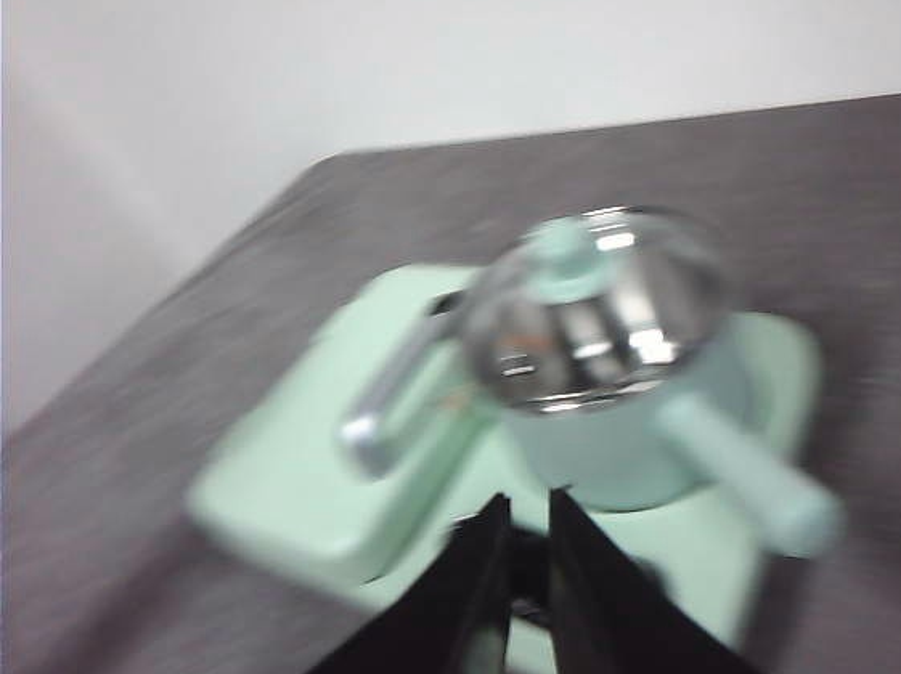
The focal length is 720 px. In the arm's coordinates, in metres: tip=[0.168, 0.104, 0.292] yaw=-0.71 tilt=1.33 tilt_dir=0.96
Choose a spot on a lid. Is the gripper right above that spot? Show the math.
Lid: pixel (604, 297)
Where the gripper would land: below the picture
Gap right in the picture ≈ 0.000 m
Gap up in the picture ≈ 0.229 m
Picture right, in the arm's axes = (cos(yaw), sin(yaw)) = (cos(-0.71), sin(-0.71)) = (0.758, -0.652)
Picture up, in the arm's axes = (-sin(yaw), cos(yaw)) = (0.652, 0.758)
Move = gap right × picture right + gap up × picture up = 0.000 × (0.758, -0.652) + 0.229 × (0.652, 0.758) = (0.149, 0.174) m
Goal = tip + move = (0.168, 0.104) + (0.149, 0.174) = (0.317, 0.278) m
Length of the move = √(0.149² + 0.174²) = 0.229 m
Lined up (within 0.02 m)? 0.229 ≥ 0.02, so no
